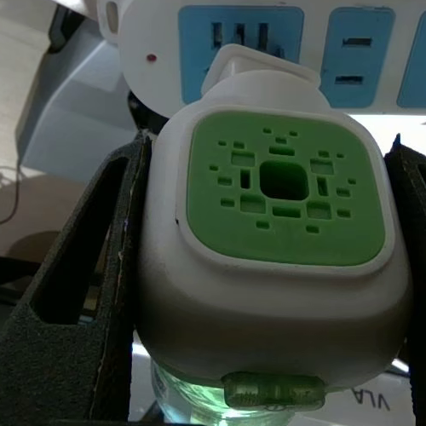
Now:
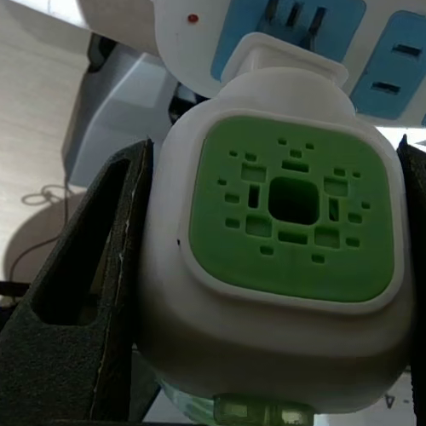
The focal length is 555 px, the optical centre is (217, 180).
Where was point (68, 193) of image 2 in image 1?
[20, 176]
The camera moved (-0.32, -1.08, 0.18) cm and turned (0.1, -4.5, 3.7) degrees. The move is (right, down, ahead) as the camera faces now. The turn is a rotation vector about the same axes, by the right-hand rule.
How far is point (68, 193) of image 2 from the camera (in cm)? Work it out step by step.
Same point in image 1: (20, 176)
Lens distortion: small
With the camera's turn undone = (20, 176) rotated by (-0.1, 4.5, -3.7) degrees = (68, 188)
Disparity in y = 188 - 193 = -5 px, too small to triangulate
Depth by eye ≈ 136.7 cm
